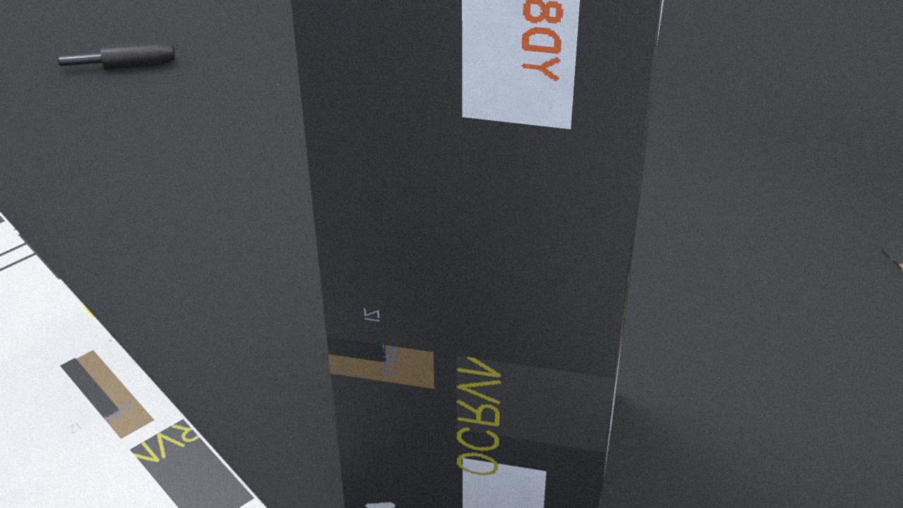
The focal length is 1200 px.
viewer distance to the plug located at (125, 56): 49.0 centimeters
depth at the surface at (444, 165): 23.5 centimeters
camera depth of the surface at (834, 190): 43.2 centimeters
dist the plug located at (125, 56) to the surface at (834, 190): 28.3 centimeters
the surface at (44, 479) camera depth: 32.2 centimeters
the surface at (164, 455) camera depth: 32.8 centimeters
